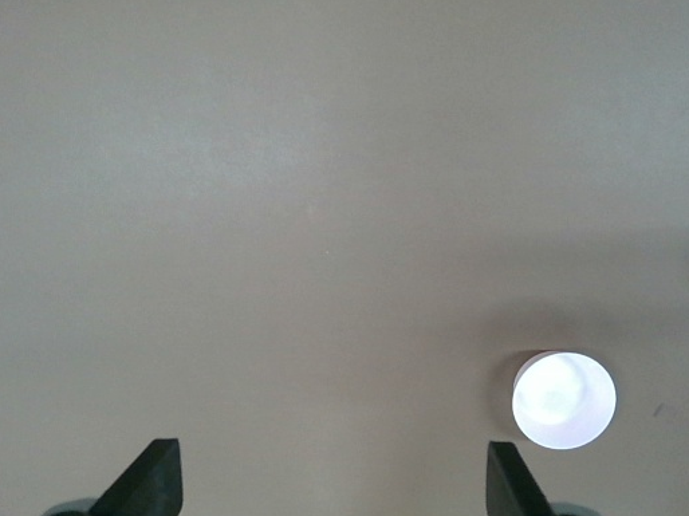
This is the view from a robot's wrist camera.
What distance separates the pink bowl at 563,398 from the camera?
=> About 62.1cm
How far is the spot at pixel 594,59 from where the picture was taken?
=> About 57.3cm
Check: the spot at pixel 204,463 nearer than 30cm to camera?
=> No
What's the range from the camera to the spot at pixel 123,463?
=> About 68.7cm
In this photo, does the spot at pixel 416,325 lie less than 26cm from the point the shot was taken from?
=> No
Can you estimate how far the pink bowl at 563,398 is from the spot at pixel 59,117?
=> About 69.6cm
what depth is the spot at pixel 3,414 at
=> About 69.1cm
